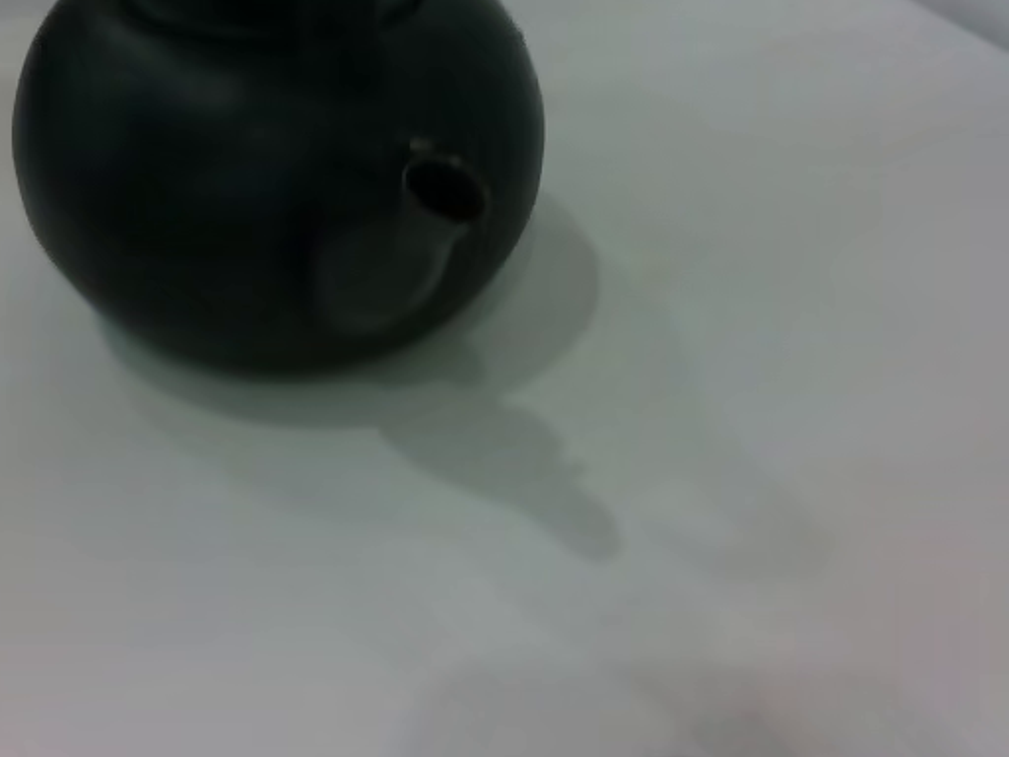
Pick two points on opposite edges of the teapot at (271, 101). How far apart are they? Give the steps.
Actual span ≈ 12.5 cm
Edges: (16, 101), (540, 101)
Span in pixels = 540 - 16 = 524 px
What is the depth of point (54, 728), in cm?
22.4
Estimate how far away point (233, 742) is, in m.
0.221
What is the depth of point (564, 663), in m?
0.233
